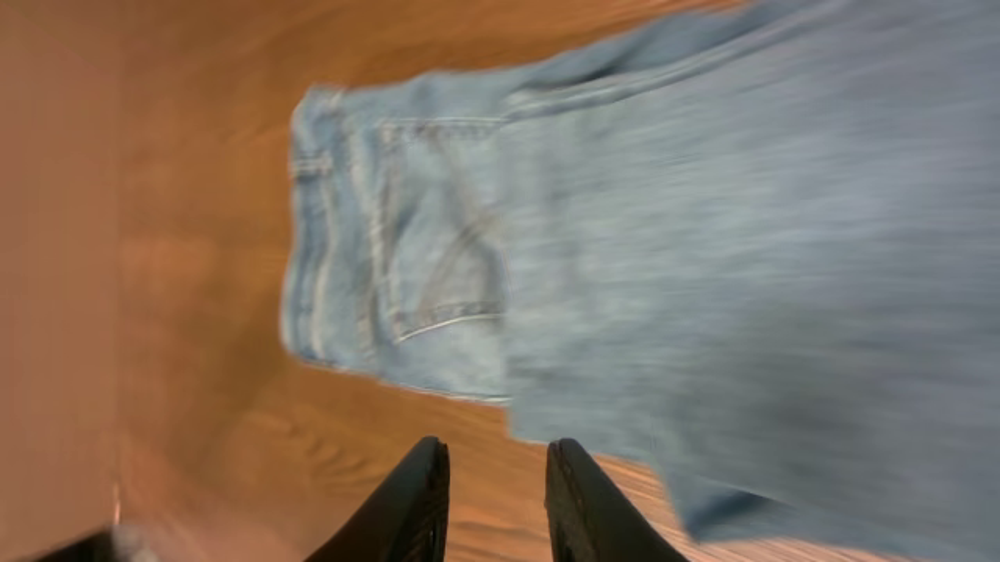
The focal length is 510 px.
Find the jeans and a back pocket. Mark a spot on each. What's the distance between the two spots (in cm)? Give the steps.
Jeans: at (647, 234), depth ≈ 27.0 cm
Back pocket: at (442, 228), depth ≈ 35.1 cm
Gap across the image ≈ 11.8 cm
Depth gap = 35.1 − 27.0 = 8.1 cm
Total distance = √(gap across the image² + depth gap²) = √(11.8² + 8.1²) = 14.3 cm
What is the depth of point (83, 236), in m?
0.702
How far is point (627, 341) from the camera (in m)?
0.277
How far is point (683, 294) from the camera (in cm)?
25.9
